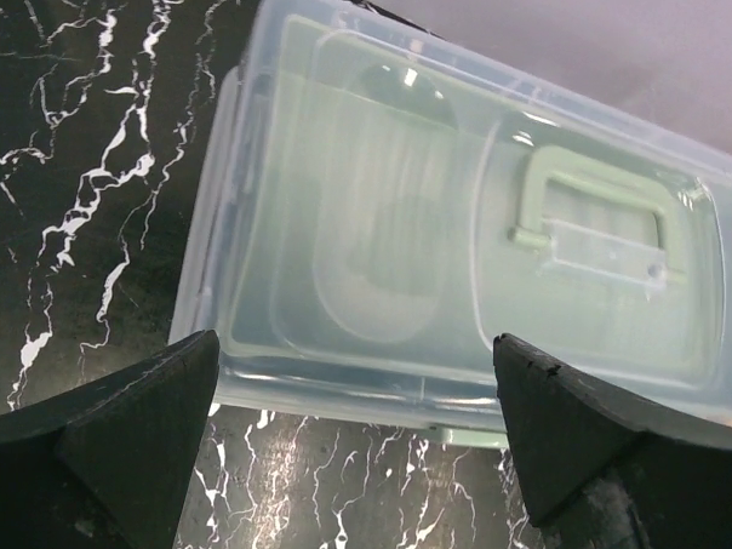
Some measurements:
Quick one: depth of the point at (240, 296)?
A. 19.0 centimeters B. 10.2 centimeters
A.
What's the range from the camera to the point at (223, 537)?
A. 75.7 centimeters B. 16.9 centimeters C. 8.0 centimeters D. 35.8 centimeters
D.
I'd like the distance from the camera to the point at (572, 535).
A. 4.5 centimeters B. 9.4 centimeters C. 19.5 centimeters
B.
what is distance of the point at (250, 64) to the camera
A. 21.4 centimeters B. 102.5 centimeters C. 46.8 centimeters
A.
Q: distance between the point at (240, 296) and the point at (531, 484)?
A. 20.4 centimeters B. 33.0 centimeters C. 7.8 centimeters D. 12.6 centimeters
D.
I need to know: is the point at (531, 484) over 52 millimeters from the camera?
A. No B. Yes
B.
